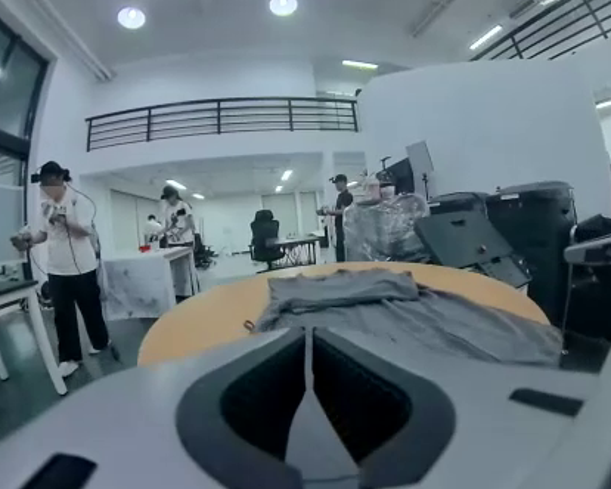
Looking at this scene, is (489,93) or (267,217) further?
(267,217)

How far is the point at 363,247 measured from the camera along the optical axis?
164.4 cm

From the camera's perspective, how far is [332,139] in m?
4.350

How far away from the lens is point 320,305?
559 mm

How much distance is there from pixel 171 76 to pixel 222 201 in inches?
186.20

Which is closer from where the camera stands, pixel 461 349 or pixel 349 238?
pixel 461 349

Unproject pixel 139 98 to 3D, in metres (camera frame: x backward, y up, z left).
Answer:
(-3.584, 3.087, 3.671)

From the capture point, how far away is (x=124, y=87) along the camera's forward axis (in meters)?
3.471

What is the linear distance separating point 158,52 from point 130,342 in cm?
566.0

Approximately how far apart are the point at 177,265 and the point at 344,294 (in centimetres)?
297.7

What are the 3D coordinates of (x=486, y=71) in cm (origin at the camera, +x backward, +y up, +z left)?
(-154.7, 177.5, -194.3)

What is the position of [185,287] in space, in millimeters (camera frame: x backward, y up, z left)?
(-2963, -636, 1698)

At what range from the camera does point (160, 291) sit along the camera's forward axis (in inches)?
80.24

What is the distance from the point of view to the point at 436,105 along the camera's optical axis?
2.359m

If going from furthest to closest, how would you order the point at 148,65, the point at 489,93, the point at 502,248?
the point at 148,65
the point at 489,93
the point at 502,248

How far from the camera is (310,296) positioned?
25.65 inches

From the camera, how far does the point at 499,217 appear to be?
1.213m

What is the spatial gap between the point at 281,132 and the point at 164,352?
4510 mm

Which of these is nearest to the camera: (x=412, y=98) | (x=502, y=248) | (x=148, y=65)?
(x=502, y=248)

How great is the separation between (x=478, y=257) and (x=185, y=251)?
112.67 inches

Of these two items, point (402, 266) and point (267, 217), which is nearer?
point (402, 266)

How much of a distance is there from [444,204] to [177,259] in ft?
10.669

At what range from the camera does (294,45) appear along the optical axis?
4014 millimetres
